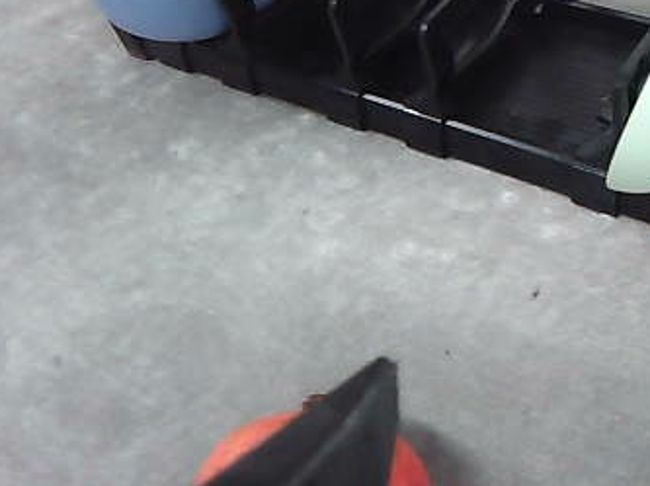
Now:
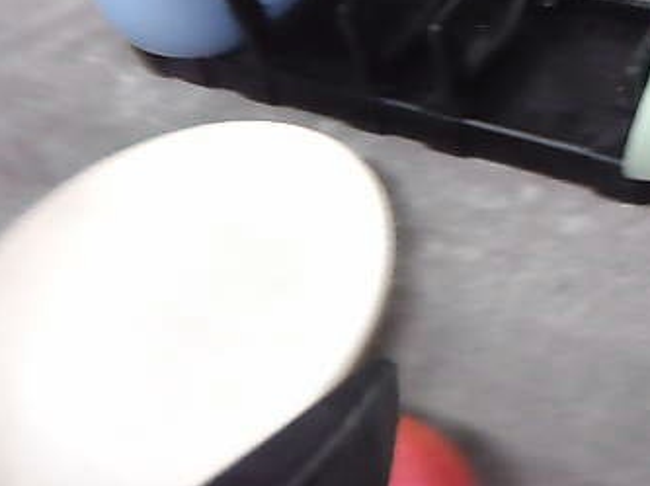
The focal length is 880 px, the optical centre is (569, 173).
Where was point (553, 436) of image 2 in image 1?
[516, 442]
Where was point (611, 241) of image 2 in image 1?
[586, 250]
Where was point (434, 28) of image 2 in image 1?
[421, 27]
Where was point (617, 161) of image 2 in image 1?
[600, 170]
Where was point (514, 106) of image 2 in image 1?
[497, 110]
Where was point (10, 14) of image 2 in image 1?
out of view
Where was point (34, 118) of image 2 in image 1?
[8, 92]
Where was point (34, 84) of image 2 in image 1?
[10, 58]
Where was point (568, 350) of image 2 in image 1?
[537, 357]
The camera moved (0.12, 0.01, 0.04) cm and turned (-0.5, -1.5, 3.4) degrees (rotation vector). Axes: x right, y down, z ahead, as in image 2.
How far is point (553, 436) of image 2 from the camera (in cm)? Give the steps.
Match in image 1: (516, 442)
Lens distortion: small
Without the rotation = (516, 442) rotated by (0.5, 1.5, -3.4) degrees = (555, 435)
Disparity in x = 555 - 553 = 2 px, too small to triangulate
Depth ~ 32.6 cm
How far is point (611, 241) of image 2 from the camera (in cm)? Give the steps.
Match in image 1: (586, 250)
Lens distortion: small
Without the rotation = (586, 250) rotated by (0.5, 1.5, -3.4) degrees = (613, 241)
Disparity in x = 613 - 611 = 2 px, too small to triangulate
Depth ~ 37.9 cm
